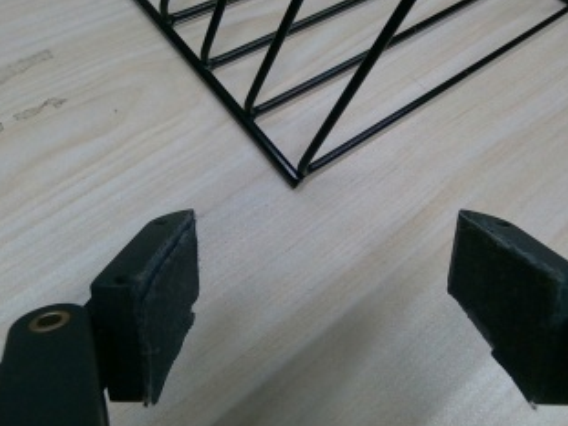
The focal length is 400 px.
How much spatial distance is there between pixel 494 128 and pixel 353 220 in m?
0.079

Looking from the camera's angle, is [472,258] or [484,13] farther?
[484,13]

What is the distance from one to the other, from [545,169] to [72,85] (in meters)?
0.195

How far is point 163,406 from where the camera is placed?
0.113 meters

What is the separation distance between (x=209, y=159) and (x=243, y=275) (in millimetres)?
47

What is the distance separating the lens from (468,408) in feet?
0.386

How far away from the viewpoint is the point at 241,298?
0.128m

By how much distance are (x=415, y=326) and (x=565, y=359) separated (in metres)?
0.061

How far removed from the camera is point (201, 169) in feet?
0.484

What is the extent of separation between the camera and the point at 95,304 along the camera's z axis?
0.067 metres

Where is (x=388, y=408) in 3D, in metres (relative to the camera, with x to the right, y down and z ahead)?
(0.031, 0.058, 0.117)

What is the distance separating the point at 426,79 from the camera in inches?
6.98

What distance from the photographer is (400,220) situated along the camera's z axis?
0.145 metres

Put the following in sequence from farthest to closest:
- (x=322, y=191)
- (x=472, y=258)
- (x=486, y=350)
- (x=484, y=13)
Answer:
1. (x=484, y=13)
2. (x=322, y=191)
3. (x=486, y=350)
4. (x=472, y=258)

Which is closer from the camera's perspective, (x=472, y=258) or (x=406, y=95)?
(x=472, y=258)

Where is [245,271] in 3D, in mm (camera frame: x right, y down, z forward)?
(-13, 19, 132)

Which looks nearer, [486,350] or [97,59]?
[486,350]

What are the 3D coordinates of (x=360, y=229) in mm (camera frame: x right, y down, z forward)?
(28, 6, 142)

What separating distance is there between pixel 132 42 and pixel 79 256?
9.7cm

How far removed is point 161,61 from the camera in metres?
0.168

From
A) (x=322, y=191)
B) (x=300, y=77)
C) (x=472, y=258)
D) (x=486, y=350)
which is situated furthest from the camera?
(x=300, y=77)

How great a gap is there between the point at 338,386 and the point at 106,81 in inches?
5.67

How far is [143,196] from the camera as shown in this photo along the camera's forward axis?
0.141m
